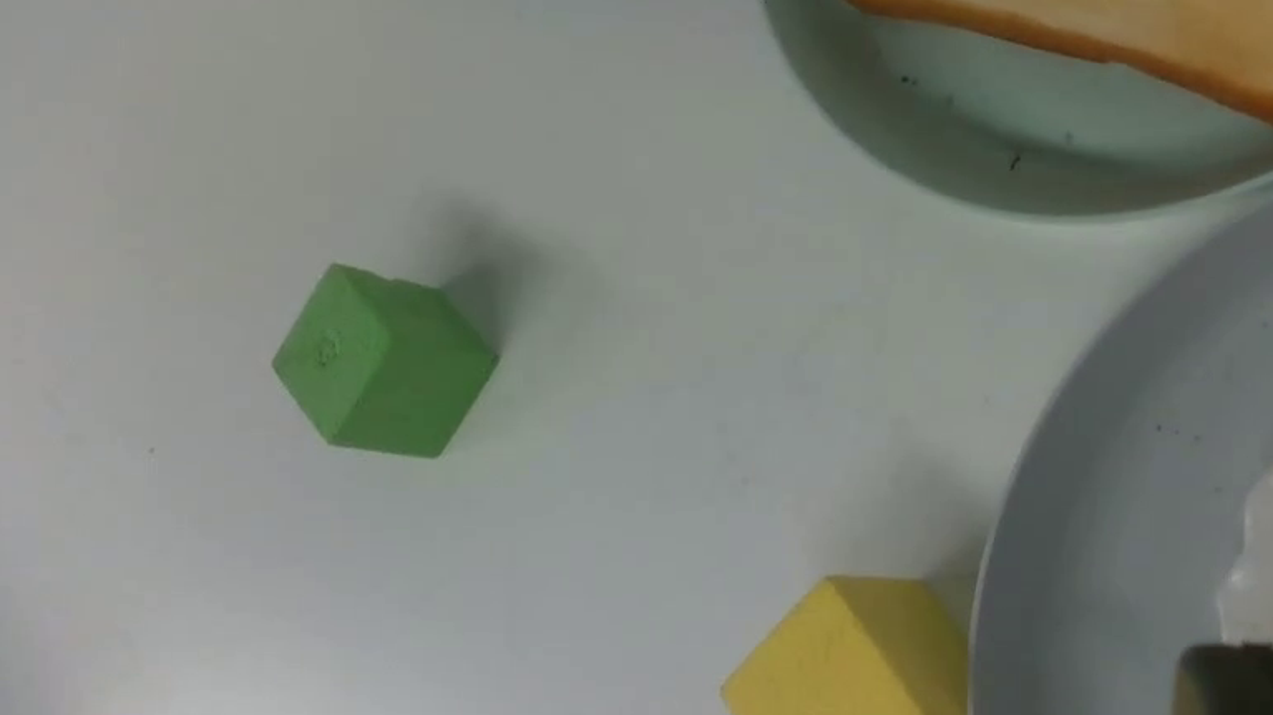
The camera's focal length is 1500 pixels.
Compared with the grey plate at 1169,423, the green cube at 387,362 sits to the left in the photo.
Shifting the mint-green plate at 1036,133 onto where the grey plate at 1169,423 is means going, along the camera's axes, 0.020 m right, 0.059 m down and 0.029 m back.
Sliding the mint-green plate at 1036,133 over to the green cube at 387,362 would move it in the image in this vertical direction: down.
